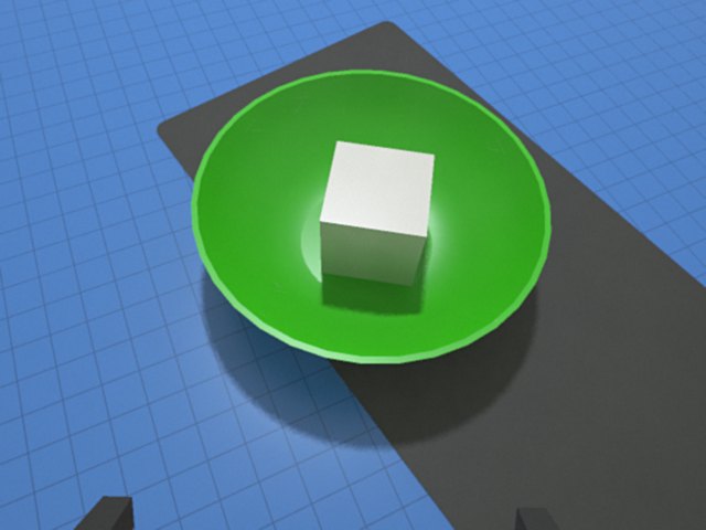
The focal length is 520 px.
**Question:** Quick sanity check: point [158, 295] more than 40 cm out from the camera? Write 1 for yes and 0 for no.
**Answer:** 0

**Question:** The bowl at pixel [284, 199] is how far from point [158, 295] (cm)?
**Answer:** 9.4

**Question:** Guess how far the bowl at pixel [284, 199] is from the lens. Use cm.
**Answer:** 32.4

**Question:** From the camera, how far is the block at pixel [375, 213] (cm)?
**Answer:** 26.3

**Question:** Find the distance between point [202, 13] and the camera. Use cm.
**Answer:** 42.5

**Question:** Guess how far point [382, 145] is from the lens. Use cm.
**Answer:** 34.0

